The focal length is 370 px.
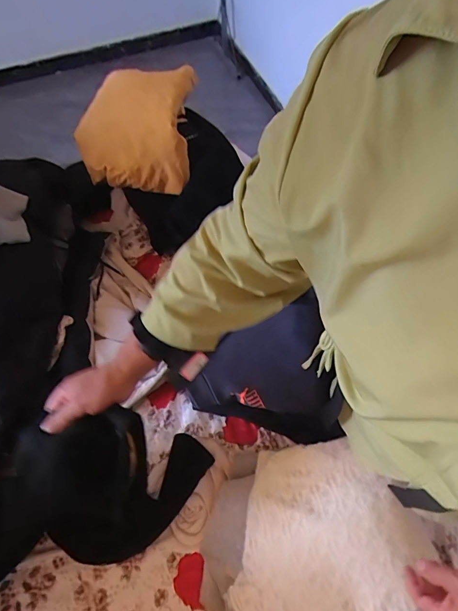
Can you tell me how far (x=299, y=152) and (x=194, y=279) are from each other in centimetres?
20.1

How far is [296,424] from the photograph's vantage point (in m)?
0.674

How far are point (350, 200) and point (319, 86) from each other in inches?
2.87

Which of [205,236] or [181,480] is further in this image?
[181,480]

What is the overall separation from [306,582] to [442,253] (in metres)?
0.512

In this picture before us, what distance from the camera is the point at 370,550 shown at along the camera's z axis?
494 millimetres

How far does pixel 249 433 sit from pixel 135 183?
0.588 m

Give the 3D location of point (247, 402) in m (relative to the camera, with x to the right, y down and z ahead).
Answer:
(0.034, 0.173, 0.663)

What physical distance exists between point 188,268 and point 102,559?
0.508m

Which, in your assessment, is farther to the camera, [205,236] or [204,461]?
[204,461]

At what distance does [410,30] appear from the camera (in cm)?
15.7

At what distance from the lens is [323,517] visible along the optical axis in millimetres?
535

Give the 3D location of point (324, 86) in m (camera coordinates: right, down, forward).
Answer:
(0.056, -0.128, 0.223)

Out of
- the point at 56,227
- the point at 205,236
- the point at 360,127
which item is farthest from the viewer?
the point at 56,227

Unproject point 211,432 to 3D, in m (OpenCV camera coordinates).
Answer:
(-0.034, 0.247, 0.721)

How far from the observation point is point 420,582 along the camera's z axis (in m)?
0.440

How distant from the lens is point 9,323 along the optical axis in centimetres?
76.0

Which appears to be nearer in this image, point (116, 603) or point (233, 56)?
point (116, 603)

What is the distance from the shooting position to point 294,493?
58.3 centimetres

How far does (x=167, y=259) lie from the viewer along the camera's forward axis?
3.157ft

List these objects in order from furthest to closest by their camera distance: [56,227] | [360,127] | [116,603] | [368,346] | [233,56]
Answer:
[233,56] → [56,227] → [116,603] → [368,346] → [360,127]

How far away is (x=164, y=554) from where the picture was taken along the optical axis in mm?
625

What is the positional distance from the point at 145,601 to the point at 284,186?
0.672 metres
